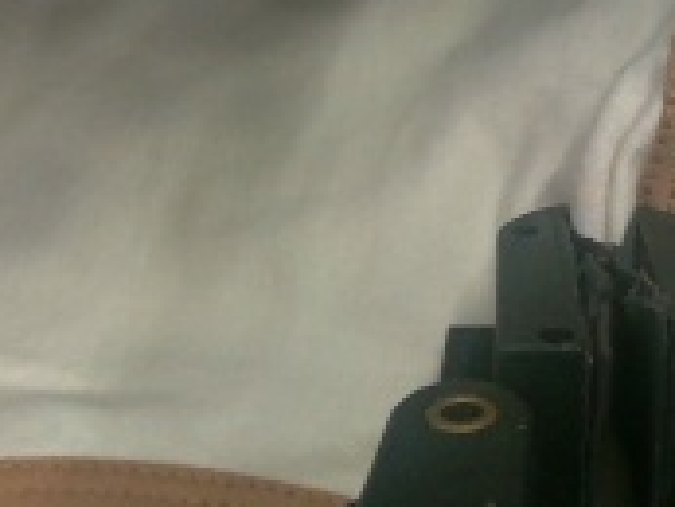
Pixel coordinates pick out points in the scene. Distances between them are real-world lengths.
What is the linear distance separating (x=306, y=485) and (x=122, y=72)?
7.9 cm

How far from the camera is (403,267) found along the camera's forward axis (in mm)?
105

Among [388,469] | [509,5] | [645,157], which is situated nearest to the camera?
[388,469]

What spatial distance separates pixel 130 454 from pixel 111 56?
7.2cm

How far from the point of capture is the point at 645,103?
0.11m

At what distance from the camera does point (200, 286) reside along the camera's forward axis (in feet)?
0.38

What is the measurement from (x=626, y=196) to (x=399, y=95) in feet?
0.12

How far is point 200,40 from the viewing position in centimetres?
14.4

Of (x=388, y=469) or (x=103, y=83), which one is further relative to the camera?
(x=103, y=83)

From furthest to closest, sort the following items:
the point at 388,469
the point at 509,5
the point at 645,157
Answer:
the point at 509,5, the point at 645,157, the point at 388,469

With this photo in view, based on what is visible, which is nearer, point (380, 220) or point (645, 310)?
point (645, 310)

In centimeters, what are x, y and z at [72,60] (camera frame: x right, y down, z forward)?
(-4.2, -3.2, 15.0)

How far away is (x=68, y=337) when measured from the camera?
116 mm

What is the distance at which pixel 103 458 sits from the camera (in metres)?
0.10

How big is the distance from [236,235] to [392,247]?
23 millimetres

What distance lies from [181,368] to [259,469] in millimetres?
17

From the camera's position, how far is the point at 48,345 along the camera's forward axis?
11.6cm

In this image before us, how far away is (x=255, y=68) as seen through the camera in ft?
0.45

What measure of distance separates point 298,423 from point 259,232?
0.094 feet

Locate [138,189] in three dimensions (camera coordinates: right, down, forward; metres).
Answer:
(-0.027, -0.009, 0.128)

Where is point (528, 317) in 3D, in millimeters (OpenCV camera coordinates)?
(19, 6, 81)

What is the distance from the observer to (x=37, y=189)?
0.442 feet
